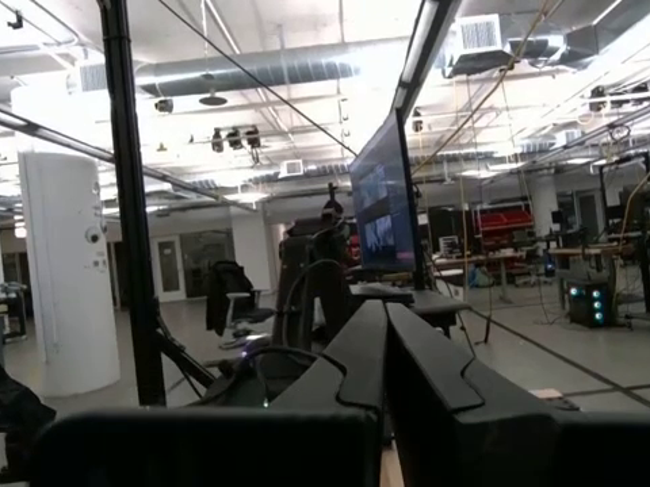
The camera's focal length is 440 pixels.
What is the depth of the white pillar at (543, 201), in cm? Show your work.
True size ≈ 68.0 cm
Opposite edges: (540, 176), (548, 231)
Size in pixels = √((548 − 540)² + (231 − 176)²) = 56 px
Depth = focal length × true size / size in pixels = 440 × 68.0 / 56 = 534.3 cm
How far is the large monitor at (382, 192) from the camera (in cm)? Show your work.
True size ≈ 41.3 cm
Opposite edges: (374, 135), (393, 269)
Size in pixels = √((393 − 374)² + (269 − 135)²) = 135 px
Depth = focal length × true size / size in pixels = 440 × 41.3 / 135 = 134.6 cm
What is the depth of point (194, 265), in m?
5.09
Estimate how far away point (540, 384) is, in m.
3.19
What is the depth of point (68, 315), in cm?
357.0
